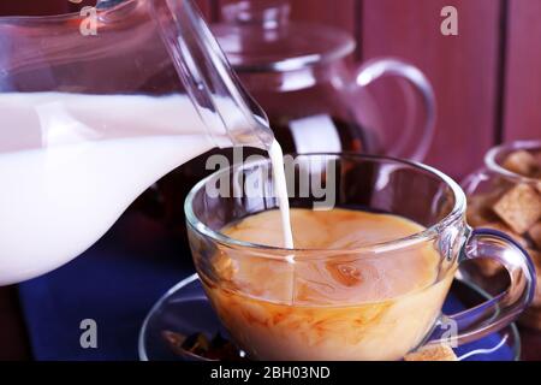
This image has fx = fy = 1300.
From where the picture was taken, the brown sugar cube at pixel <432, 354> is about 18 inches away.
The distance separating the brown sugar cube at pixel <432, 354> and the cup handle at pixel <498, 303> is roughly 1 inch.
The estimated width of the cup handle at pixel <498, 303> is 1 inch.
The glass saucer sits 20 inches from the camera.
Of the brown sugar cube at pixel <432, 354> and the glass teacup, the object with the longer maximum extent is the glass teacup.
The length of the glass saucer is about 6 inches.
